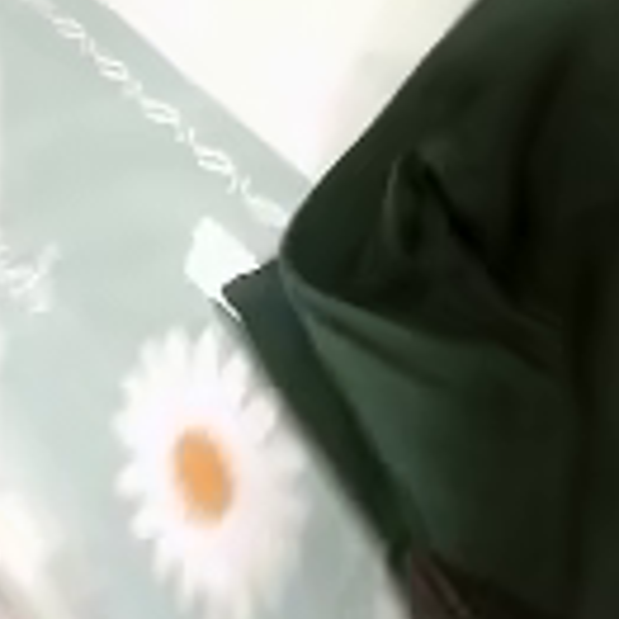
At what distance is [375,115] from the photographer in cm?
33.8

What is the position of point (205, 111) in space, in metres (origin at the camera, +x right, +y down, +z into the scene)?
(-0.038, -0.073, 0.399)

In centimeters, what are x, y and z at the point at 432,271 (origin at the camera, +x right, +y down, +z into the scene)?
(3.2, -1.0, 29.3)

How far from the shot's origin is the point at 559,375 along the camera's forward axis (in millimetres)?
286

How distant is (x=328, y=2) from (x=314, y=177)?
5.4 centimetres

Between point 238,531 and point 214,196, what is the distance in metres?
0.130

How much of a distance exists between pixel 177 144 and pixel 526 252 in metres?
0.170

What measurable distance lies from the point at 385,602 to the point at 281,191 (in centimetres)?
14.3

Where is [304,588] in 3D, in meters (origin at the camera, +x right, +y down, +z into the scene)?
(-0.002, 0.102, 0.392)

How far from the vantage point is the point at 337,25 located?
13.61 inches

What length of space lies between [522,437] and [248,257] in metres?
0.140

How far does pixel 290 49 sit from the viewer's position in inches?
14.27

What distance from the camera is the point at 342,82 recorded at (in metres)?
0.347

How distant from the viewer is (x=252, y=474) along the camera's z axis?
0.406 metres

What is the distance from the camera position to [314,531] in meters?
0.383

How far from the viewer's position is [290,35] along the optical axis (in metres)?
0.361

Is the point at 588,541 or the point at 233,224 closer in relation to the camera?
the point at 588,541

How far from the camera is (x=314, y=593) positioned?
0.387 metres

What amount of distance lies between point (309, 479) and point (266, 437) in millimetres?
25

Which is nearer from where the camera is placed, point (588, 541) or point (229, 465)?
point (588, 541)
